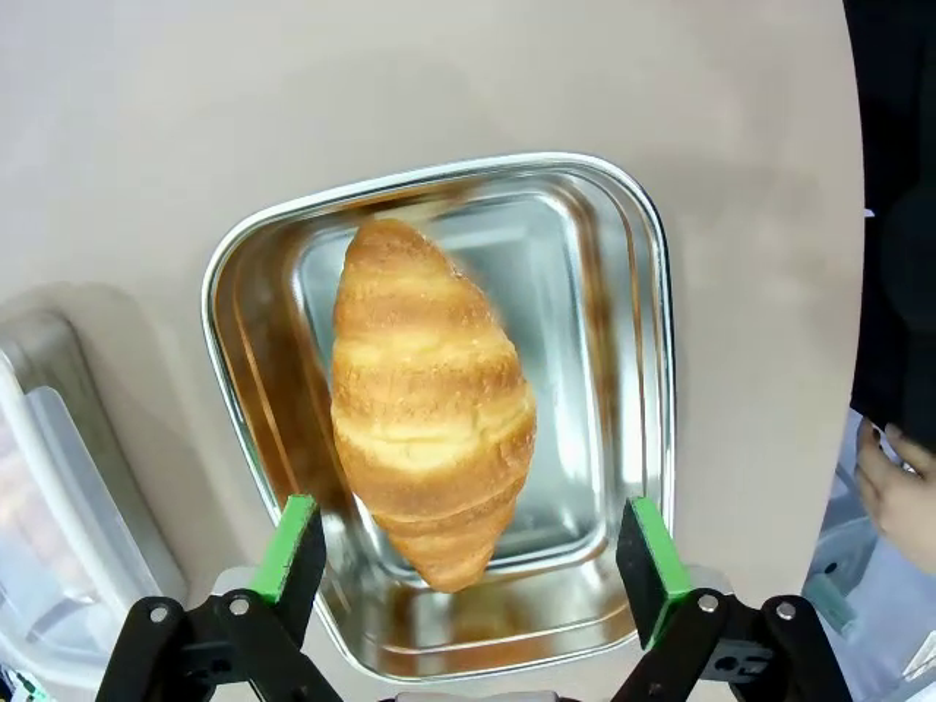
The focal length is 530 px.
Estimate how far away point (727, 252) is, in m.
0.186
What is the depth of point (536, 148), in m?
0.172
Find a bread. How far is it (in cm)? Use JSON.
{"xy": [433, 405], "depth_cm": 15.0}
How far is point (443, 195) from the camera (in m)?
0.166
